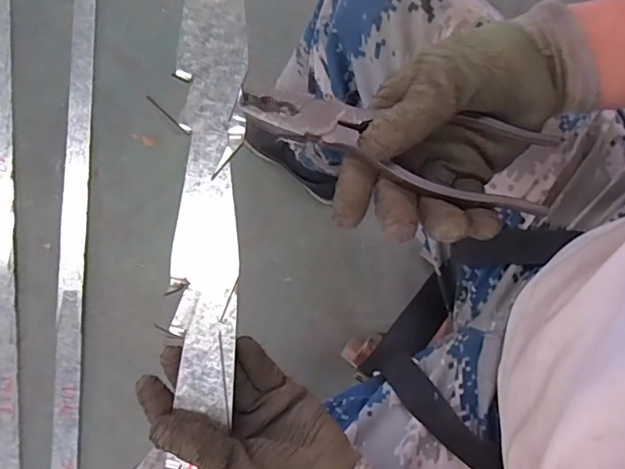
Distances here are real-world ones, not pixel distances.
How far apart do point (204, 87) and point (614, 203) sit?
0.353 m

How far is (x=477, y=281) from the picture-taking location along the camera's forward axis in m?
0.472

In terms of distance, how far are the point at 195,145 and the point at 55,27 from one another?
2.729 ft

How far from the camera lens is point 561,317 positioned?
0.992 feet

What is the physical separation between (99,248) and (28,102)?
308 mm

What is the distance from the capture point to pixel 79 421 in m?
0.835

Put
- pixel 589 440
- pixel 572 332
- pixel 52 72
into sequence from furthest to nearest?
pixel 52 72
pixel 572 332
pixel 589 440

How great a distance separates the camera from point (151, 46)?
3.090 feet

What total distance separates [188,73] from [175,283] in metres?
0.134

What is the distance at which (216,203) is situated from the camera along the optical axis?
1.062 feet

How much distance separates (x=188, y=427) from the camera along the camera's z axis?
0.330m

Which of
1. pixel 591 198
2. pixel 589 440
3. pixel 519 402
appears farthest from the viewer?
pixel 591 198

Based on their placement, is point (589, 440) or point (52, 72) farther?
point (52, 72)

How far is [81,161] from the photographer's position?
2.982ft

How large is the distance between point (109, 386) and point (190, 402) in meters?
0.572

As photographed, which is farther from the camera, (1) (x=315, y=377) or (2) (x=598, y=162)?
(1) (x=315, y=377)

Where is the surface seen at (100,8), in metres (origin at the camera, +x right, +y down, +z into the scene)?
(-0.410, -0.438, 0.958)

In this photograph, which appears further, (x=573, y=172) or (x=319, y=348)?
(x=319, y=348)

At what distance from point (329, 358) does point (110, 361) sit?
37.4 cm

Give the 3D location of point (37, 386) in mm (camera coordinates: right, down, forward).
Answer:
(-467, 258, 840)

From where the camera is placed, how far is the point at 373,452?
42.5 cm

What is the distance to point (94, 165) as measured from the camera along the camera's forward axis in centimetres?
91.8

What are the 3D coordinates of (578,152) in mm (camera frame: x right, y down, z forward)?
(232, -71, 432)
